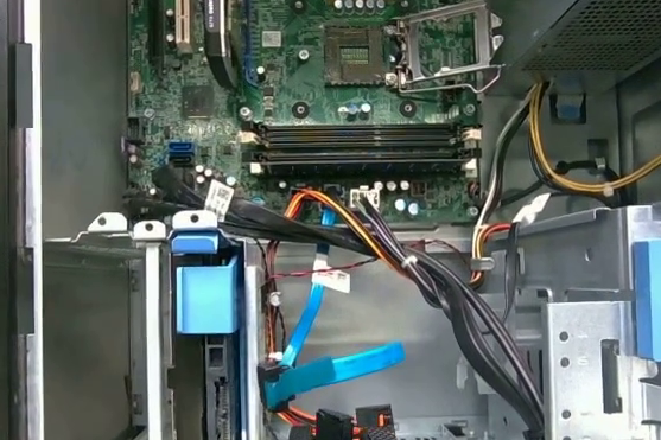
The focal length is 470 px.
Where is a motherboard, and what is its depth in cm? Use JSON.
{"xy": [275, 85], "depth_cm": 32.8}
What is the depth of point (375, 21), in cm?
32.8
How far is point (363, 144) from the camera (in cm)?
31.5
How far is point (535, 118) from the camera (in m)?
0.31
